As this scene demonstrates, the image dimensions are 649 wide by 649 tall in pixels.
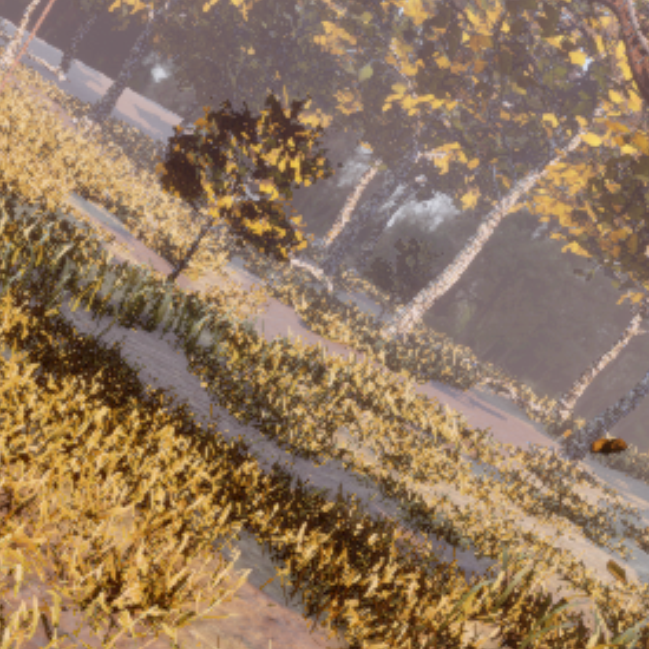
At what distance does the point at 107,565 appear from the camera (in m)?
5.82

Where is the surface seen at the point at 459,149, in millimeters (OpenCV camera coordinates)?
(9266, -12307, 57331)

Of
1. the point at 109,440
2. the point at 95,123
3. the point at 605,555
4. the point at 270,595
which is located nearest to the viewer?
the point at 270,595

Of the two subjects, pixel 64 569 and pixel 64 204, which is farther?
pixel 64 204

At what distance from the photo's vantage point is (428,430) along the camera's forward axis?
2283 centimetres

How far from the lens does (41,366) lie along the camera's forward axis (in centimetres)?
983

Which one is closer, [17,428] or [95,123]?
[17,428]

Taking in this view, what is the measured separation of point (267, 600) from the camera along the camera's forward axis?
7352 mm

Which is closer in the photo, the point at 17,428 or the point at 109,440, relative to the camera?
the point at 17,428

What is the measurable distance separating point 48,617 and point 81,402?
14.1 ft

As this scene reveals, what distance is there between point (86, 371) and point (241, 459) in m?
2.59

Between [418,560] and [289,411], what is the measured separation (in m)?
5.86

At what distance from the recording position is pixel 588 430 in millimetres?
31946

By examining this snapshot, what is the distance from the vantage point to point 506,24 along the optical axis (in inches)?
2002

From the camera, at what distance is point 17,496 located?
20.7ft

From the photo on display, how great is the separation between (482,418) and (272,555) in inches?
1068

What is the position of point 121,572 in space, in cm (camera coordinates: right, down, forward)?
(-175, 213, 614)

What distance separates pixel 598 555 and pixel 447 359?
2985 centimetres

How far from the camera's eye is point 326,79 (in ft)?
212

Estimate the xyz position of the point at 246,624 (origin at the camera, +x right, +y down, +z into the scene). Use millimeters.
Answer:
(-733, 2762, 6690)

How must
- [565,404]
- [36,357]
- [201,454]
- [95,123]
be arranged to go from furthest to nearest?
1. [95,123]
2. [565,404]
3. [36,357]
4. [201,454]

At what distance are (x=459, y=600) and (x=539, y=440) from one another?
28906 millimetres

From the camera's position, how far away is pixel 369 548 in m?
9.46
